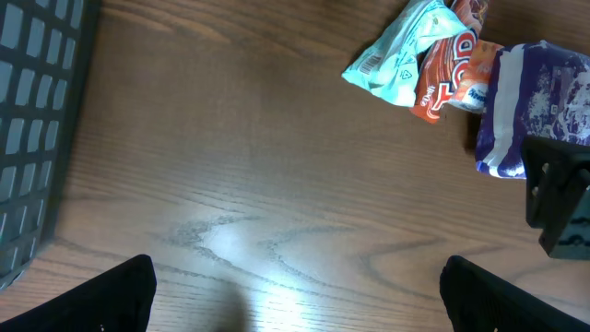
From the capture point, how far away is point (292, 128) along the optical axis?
33.9cm

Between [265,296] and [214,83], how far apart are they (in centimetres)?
25.2

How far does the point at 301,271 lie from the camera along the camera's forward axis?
1.166 ft

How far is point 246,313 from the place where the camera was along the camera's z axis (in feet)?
1.161

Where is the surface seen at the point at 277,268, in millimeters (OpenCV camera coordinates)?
(-23, 120, 353)

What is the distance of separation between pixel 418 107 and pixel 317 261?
210mm

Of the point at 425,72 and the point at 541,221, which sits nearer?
the point at 541,221

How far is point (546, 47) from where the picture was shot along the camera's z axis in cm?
27.3

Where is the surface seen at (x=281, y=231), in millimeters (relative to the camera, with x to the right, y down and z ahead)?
(-18, 75, 349)

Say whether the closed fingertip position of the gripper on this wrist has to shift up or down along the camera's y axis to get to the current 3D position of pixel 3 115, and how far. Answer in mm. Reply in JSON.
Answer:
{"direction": "up", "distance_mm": 68}

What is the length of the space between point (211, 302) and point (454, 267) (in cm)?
32.7

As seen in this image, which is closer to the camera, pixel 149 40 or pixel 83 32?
pixel 83 32

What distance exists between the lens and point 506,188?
0.368 metres

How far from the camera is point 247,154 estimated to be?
1.106 feet

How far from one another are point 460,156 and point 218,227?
11.74 inches

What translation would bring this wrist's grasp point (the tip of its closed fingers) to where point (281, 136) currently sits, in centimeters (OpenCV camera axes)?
(-1.7, -6.8, 24.3)

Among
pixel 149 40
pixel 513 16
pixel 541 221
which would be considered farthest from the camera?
pixel 513 16

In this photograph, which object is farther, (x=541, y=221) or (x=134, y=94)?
(x=134, y=94)

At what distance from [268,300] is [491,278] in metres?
0.320

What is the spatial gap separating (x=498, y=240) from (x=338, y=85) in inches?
10.99

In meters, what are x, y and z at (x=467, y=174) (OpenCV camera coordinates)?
(0.207, 0.010, 0.362)

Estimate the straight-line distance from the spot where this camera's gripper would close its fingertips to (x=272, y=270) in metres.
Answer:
0.273

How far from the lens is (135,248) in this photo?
0.336 metres

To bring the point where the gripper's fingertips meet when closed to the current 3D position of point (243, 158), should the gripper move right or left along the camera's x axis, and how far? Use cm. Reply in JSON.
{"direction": "left", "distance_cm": 5.9}

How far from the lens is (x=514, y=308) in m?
0.064

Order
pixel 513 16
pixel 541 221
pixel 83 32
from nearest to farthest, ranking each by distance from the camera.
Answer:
pixel 541 221 < pixel 83 32 < pixel 513 16

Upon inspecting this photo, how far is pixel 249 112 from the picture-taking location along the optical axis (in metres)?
0.333
